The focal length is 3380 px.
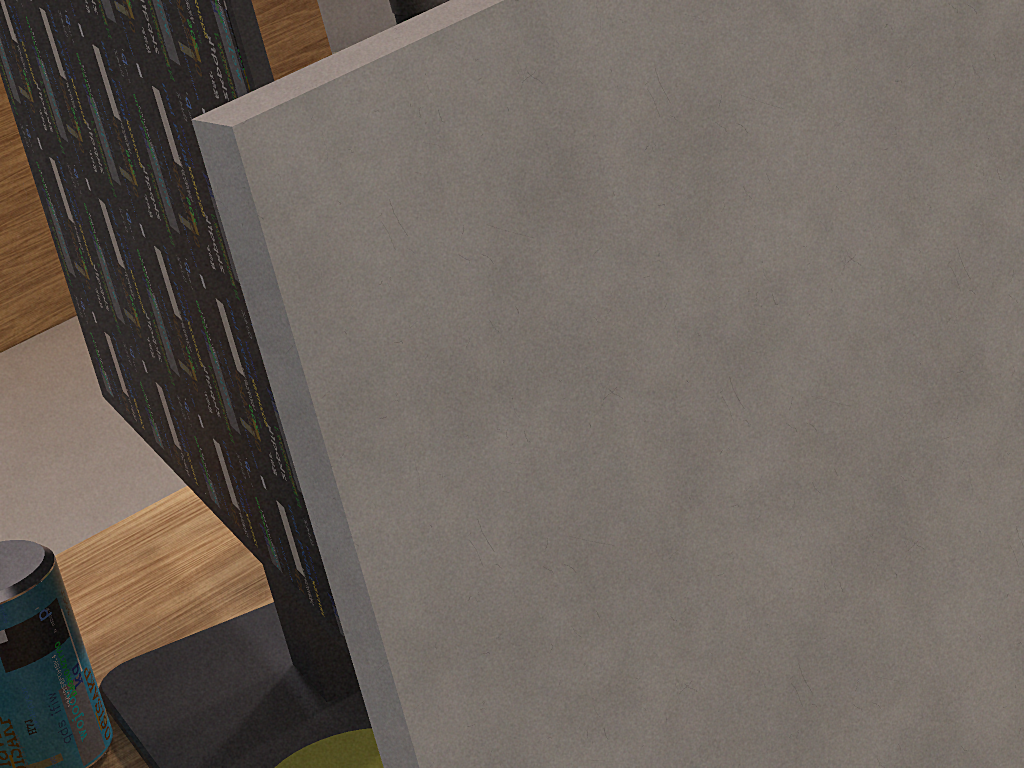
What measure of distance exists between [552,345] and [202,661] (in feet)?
2.704

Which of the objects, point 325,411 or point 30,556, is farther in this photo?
point 30,556

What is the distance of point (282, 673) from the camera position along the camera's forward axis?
171.9 cm

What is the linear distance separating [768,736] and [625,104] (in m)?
0.207

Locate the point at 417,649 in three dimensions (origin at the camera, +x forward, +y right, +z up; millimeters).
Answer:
(952, -27, -75)

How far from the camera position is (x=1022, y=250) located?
1076mm

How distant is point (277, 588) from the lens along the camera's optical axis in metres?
1.690

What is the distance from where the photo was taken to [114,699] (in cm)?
173.9

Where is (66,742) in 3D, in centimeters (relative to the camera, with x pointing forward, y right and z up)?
(167.8, -22.1, -17.8)

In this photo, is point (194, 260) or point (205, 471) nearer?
point (194, 260)

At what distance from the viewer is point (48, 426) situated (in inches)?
166.53

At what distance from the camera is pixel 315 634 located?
5.459ft

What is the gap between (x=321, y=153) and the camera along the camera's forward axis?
905mm

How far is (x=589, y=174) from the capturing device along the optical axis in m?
0.963

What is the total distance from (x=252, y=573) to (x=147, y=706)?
16.3cm

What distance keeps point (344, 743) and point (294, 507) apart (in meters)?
0.159

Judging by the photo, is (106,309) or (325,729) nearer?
(325,729)
